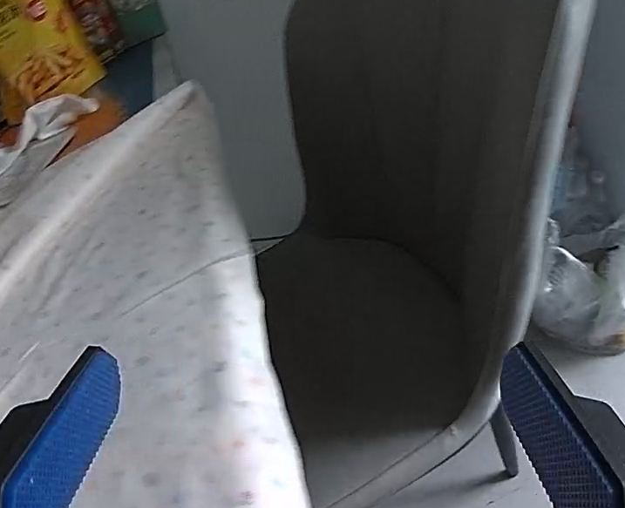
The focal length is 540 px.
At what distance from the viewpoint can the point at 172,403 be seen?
0.296 m

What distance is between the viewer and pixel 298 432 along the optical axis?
585 mm

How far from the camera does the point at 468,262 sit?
52.2 cm

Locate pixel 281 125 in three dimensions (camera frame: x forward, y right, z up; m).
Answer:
(1.175, -0.070, 0.286)

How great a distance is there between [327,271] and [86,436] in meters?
0.663

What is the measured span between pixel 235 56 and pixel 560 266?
774 mm

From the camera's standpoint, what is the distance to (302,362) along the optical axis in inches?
25.88

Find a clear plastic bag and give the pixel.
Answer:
[621,274]

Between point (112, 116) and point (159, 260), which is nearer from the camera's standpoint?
point (159, 260)

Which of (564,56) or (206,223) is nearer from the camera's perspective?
(564,56)

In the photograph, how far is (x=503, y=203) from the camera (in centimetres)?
39.0

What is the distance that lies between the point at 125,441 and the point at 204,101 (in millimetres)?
399

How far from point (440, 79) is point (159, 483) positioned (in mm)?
475

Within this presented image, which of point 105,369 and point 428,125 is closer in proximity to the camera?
point 105,369

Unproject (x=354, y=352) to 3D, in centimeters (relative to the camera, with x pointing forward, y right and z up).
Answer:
(64.5, 5.1, -12.0)

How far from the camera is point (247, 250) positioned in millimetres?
393

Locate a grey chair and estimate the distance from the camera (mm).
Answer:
(430, 144), 601 mm

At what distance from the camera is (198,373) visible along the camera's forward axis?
0.308 metres

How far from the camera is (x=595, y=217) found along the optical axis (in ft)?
3.326
